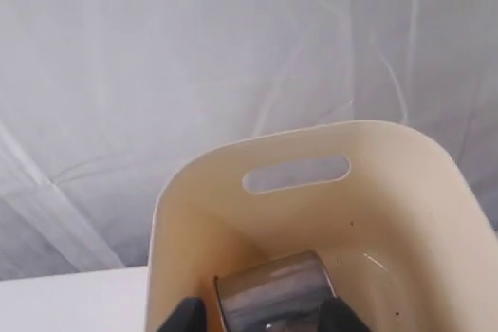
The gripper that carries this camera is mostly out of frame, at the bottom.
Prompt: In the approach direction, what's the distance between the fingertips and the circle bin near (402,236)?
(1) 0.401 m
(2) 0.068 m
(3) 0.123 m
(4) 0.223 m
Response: 4

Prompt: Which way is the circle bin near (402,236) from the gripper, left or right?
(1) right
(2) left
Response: 1

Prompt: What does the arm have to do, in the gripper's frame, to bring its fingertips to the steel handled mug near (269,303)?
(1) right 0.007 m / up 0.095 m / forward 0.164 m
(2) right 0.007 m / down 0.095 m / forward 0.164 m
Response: 2

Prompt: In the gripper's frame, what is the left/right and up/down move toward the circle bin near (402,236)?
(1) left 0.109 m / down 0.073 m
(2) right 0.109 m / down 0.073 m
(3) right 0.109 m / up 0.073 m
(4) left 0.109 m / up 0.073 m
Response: 2

